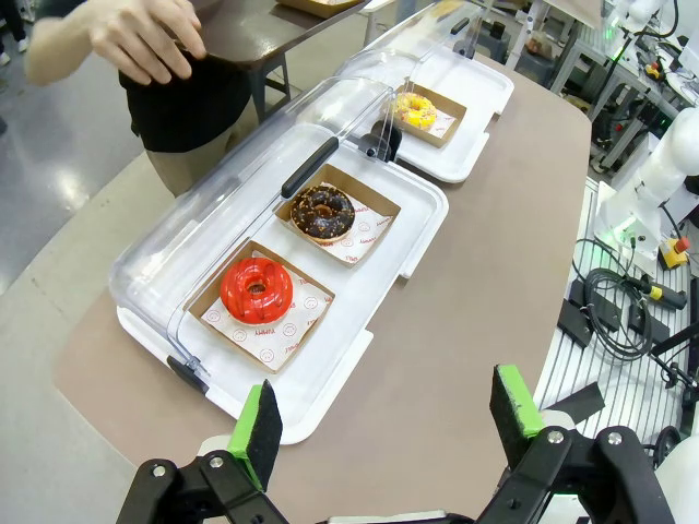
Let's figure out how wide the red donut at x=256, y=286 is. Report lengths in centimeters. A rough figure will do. approx. 9 centimeters
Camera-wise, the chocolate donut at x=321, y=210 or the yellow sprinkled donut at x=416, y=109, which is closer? the chocolate donut
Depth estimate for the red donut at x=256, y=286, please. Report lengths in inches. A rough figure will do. approx. 20 inches
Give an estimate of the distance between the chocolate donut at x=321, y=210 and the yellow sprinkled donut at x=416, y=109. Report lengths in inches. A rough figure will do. approx. 12 inches
